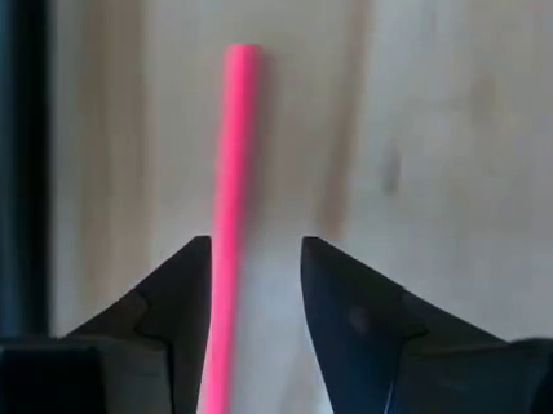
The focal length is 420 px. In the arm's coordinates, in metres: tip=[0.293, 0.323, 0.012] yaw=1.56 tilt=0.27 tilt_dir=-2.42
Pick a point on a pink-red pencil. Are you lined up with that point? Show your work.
Pink-red pencil: pixel (234, 142)
Going straight down, the gripper lands at: (270, 237)
Offset right in the image ≈ -0.011 m
Offset up in the image ≈ 0.029 m
Image right, in the arm's axes = (cos(yaw), sin(yaw)) = (cos(1.56), sin(1.56)) = (0.011, 1.000)
Image up, in the arm's axes = (-sin(yaw), cos(yaw)) = (-1.000, 0.011)
Move = offset right × image right + offset up × image up = -0.011 × (0.011, 1.000) + 0.029 × (-1.000, 0.011) = (-0.029, -0.011) m
New position = tip + move = (0.293, 0.323) + (-0.029, -0.011) = (0.264, 0.312) m
Distance to move = √((-0.029)² + (-0.011)²) = 0.031 m
Lined up (within 0.02 m)? 0.031 ≥ 0.02, so no
